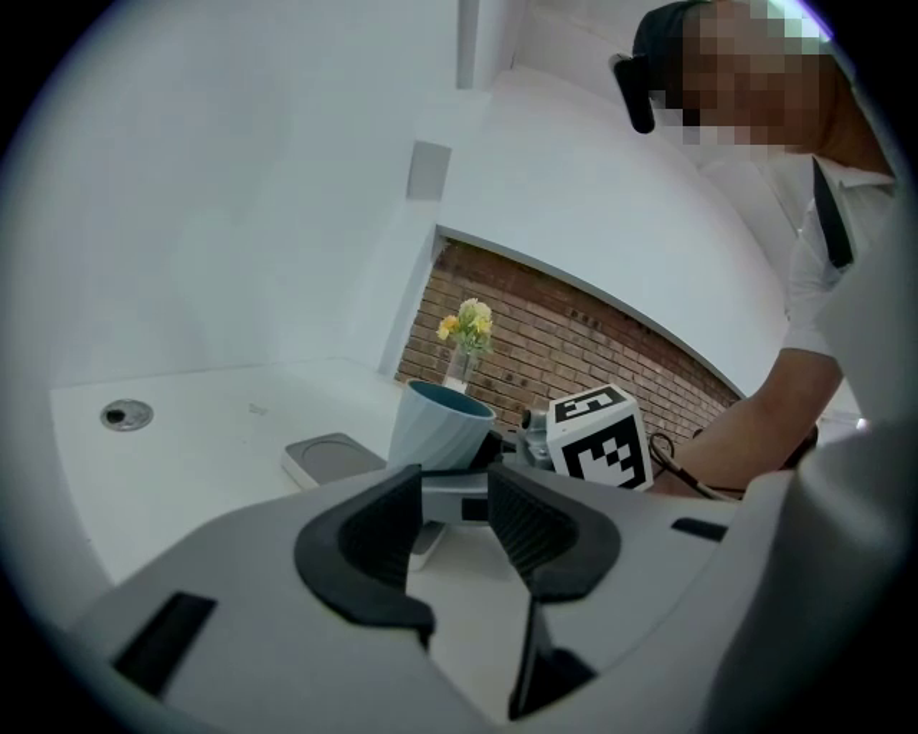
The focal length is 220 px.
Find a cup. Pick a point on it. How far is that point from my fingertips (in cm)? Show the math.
Where the fingertips would meet: at (474, 465), depth ~ 11.0 cm
Cup: at (438, 427), depth ~ 14.3 cm
Forward = object depth - fingertip depth = 14.3 - 11.0 = 3.3 cm
Right of the fingertips ~ -2.2 cm
Down from the fingertips ~ -1.1 cm
Straight-line distance = sqrt(forward**2 + right**2 + down**2) = sqrt(3.3**2 + (-2.2)**2 + (-1.1)**2) = 4.1 cm
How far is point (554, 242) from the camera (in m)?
0.80
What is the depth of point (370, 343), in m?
0.76
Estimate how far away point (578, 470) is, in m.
0.11
